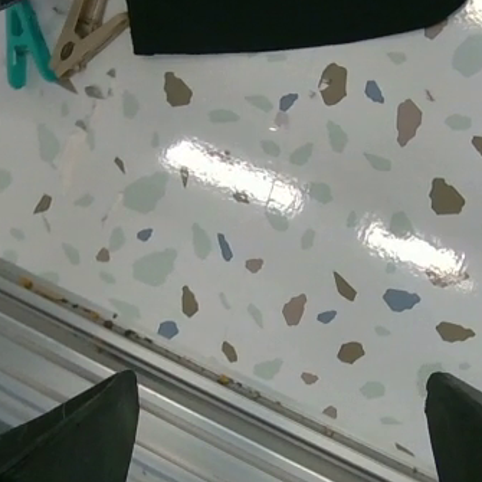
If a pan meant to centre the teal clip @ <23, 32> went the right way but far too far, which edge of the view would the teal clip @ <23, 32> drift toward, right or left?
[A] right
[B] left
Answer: [A]
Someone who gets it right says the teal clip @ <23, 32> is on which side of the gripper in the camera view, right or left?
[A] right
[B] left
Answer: [B]
